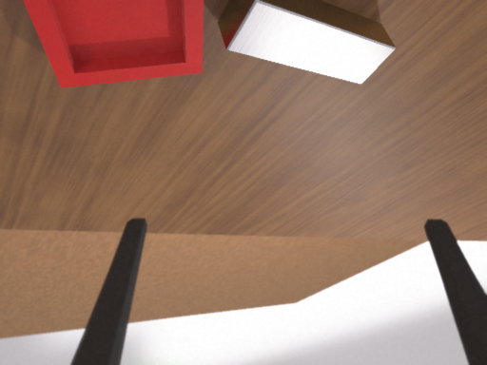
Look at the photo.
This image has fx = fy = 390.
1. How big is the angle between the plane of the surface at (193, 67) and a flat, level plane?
0 degrees
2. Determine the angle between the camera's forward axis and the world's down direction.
63 degrees
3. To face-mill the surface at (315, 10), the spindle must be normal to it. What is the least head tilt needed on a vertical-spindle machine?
90 degrees
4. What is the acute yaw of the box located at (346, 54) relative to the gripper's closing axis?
30 degrees
